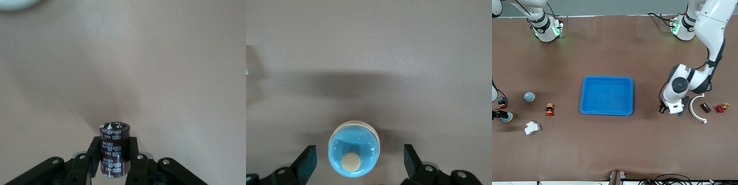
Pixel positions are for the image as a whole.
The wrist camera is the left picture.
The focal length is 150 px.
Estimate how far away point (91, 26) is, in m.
0.18
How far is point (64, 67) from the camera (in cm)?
19.0
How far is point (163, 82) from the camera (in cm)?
18.9
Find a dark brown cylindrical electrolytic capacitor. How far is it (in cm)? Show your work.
Location: (113, 148)
Edges: (114, 121), (116, 177)
Span in pixels = sqrt((116 - 114)**2 + (177 - 121)**2) = 56 px
Real span ~ 5.3 cm
Distance from the camera = focal length * real span / span in pixels = 150 * 5.3 / 56 = 14.2 cm
